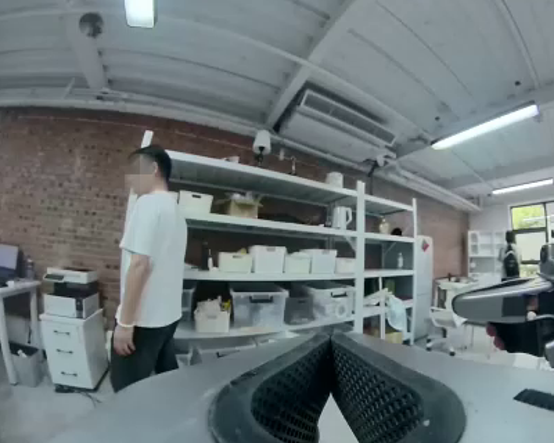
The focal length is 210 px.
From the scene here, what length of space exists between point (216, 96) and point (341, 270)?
2281 millimetres

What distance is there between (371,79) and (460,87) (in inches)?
34.73

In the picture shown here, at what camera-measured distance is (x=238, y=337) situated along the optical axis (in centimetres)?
154.9

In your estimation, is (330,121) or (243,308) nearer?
(243,308)

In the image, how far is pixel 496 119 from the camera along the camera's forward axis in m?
1.162

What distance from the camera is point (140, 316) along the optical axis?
87.3 cm

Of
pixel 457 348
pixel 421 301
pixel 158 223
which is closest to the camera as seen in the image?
pixel 158 223

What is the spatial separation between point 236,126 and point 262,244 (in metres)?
1.305

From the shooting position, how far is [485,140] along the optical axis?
6.113 feet

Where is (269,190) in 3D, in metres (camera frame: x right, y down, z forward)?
(-0.081, -0.318, 2.160)

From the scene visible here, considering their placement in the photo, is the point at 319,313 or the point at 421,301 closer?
the point at 319,313

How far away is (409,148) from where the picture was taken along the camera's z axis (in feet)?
8.017

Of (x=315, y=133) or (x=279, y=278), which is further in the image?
(x=315, y=133)

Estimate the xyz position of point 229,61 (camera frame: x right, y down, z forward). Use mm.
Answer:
(-497, -1456, 1709)

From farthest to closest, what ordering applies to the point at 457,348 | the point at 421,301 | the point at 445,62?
the point at 421,301, the point at 457,348, the point at 445,62

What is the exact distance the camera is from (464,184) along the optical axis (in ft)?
9.611

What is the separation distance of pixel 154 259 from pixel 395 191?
3.312 m

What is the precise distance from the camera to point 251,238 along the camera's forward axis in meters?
2.222

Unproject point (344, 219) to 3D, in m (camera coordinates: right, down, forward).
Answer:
(0.660, -0.024, 2.003)

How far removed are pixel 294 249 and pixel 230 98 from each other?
6.085ft

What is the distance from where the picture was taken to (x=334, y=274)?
179.7 cm

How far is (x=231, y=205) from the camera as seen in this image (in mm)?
1668

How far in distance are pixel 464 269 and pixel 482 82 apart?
4348 millimetres
